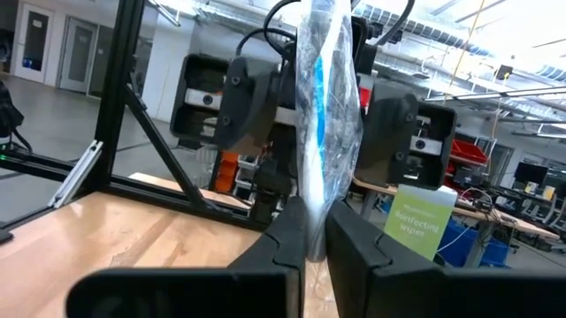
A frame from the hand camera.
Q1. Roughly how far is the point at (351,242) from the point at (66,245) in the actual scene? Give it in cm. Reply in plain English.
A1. The Euclidean distance from the point at (351,242) to the point at (66,245) measures 48.7 cm.

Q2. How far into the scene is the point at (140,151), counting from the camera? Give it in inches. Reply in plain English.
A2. Measured from the camera, the point at (140,151) is 143.2 in away.

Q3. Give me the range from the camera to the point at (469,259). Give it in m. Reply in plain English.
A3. From the lens, the point at (469,259) is about 2.668 m away.

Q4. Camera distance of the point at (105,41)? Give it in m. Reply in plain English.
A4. The point at (105,41) has a depth from the camera of 4.823 m.

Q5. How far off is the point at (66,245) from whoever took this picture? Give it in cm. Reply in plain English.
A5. The camera is separated from the point at (66,245) by 41.2 cm.

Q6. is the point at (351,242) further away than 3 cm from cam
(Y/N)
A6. Y

